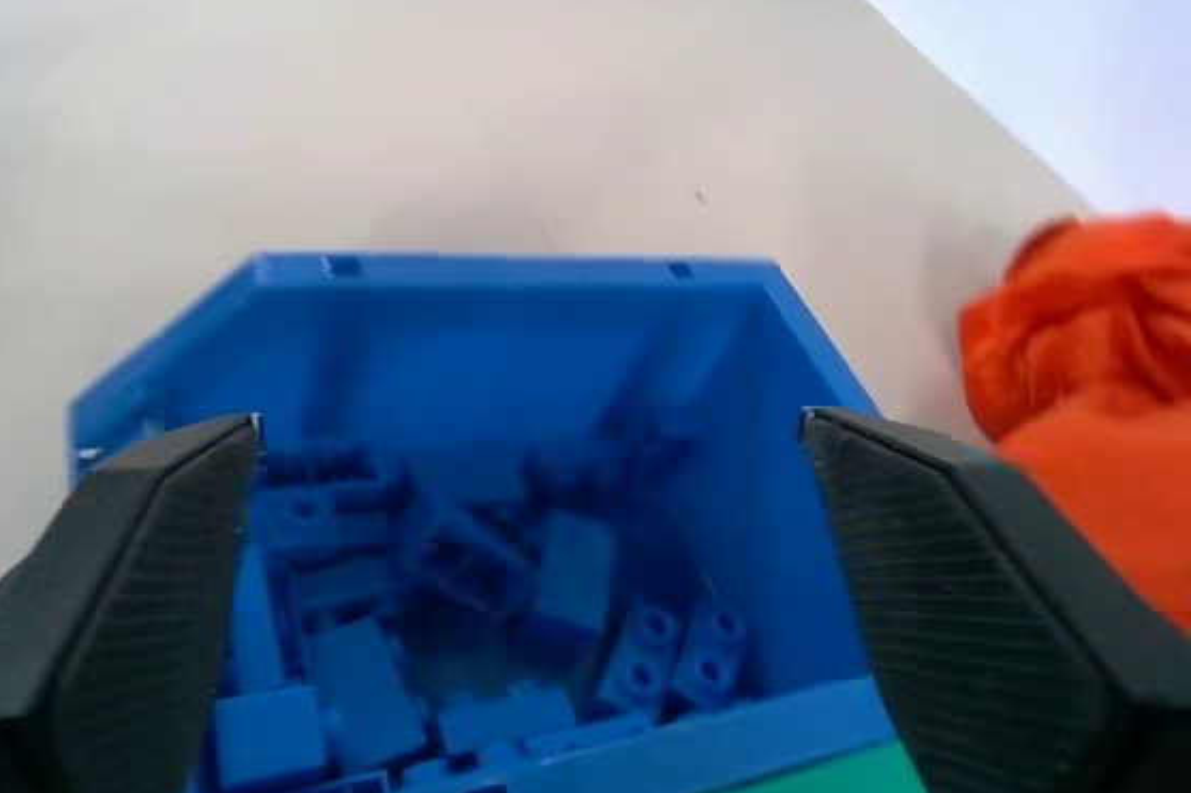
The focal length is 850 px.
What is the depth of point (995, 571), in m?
0.067
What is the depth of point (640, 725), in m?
0.204
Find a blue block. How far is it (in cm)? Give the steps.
Pixel: (272, 734)
Endpoints: (217, 750), (323, 732)
Apparent size = sqrt((323 - 217)**2 + (750 - 732)**2) = 108 px
True size ~ 1.9 cm
Depth = focal length * true size / apparent size = 850 * 1.9 / 108 = 15.0 cm
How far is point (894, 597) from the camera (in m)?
0.082
